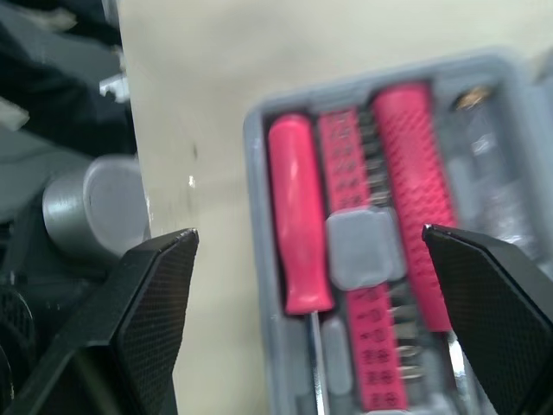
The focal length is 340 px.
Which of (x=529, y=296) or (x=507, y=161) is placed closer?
(x=529, y=296)

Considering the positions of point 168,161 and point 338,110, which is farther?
point 168,161

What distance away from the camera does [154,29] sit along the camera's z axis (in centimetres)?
19.5

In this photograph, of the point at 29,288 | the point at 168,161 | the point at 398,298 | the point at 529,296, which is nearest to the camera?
the point at 529,296

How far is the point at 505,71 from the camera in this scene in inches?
5.35

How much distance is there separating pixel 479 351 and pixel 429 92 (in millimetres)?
105

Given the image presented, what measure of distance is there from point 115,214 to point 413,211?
21.7cm

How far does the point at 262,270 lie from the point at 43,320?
0.505ft

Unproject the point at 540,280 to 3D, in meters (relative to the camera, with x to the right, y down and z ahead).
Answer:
(0.048, 0.014, 0.063)

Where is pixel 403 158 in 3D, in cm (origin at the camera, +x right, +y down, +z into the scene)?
(4.8, -2.0, 13.6)

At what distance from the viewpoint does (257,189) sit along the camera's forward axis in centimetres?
14.3

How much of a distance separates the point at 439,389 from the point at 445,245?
0.07m

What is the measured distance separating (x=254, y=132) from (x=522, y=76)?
0.358 feet

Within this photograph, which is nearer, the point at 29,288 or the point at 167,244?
the point at 167,244

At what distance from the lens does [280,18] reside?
0.18 m

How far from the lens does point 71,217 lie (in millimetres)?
241

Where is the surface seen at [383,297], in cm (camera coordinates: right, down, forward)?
(3.9, 3.4, 13.1)

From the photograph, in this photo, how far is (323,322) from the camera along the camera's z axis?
0.14 meters

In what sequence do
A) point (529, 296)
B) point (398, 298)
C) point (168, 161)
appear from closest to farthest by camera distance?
point (529, 296) < point (398, 298) < point (168, 161)

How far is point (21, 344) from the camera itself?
192 millimetres

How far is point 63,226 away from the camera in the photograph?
24.3 cm

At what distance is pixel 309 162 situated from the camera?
0.15m

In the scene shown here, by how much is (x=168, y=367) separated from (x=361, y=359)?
3.21 inches
